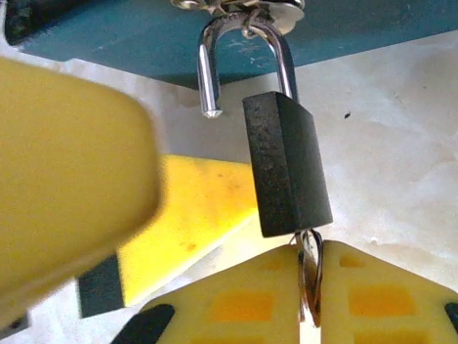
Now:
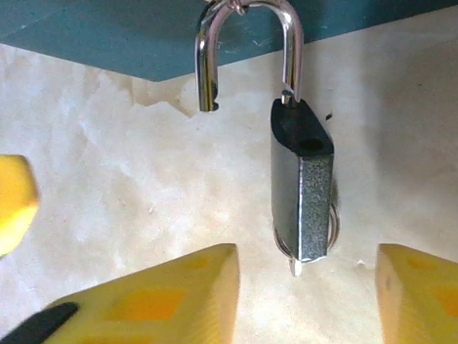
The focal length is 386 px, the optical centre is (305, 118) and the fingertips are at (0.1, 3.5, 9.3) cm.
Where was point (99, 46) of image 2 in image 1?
[152, 61]
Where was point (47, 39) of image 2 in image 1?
[114, 56]
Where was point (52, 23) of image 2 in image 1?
[121, 45]
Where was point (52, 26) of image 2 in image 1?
[121, 47]
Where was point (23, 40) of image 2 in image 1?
[96, 56]
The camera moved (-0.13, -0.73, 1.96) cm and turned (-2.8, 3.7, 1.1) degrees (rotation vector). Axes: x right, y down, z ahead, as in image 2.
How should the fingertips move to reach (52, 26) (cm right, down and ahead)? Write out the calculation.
Match in image 1: (121, 47)
Lens distortion: too large to triangulate
Estimated depth ≈ 10.0 cm
Right of the camera ≈ -6.7 cm
Down from the camera ≈ -2.4 cm
Offset = (right, down, depth) − fingertips = (-6.7, -2.4, 10.0) − (0.1, 3.5, 9.3) = (-6.8, -5.9, 0.7) cm
Is that point where the fingertips would close? no
